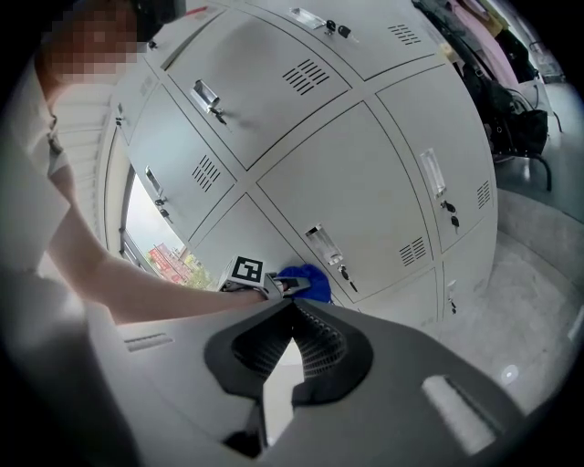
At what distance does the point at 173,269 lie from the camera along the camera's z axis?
2077 mm

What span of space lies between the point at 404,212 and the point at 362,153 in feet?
0.48

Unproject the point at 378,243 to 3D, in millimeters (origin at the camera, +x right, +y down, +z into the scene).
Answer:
(183, 25, 272)

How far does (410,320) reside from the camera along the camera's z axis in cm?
36.8

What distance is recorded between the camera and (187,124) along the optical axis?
0.22 metres

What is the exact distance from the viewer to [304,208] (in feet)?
0.88

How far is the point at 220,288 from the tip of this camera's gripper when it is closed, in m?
0.17

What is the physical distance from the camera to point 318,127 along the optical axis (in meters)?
0.20

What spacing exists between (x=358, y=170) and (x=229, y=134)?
0.839 feet

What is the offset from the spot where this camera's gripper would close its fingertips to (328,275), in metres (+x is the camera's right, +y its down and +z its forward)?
(0.091, 0.057, 0.219)

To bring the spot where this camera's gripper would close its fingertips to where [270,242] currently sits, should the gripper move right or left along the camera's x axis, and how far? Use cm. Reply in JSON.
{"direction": "left", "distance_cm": 4.6}

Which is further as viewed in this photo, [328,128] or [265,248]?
[265,248]

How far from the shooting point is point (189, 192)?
28.7 cm

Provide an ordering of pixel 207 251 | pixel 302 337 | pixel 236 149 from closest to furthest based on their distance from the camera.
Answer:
pixel 302 337, pixel 236 149, pixel 207 251

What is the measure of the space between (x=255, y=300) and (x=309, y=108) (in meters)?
0.34

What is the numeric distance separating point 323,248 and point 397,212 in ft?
0.57

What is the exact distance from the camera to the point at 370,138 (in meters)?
0.20

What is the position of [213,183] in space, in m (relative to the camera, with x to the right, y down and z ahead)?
(-0.179, -0.106, 0.271)

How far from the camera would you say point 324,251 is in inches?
11.76

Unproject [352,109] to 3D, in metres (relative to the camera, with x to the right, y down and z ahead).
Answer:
(0.101, -0.210, 0.181)

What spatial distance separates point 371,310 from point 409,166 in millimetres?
402

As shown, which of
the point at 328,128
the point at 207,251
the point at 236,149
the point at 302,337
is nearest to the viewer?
the point at 302,337

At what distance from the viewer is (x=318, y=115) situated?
195mm

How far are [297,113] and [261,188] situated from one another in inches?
6.05

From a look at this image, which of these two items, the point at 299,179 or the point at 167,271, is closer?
the point at 299,179

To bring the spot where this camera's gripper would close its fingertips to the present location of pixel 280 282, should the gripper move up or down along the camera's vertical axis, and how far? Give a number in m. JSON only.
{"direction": "down", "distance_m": 0.047}

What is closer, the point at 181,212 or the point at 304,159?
the point at 304,159
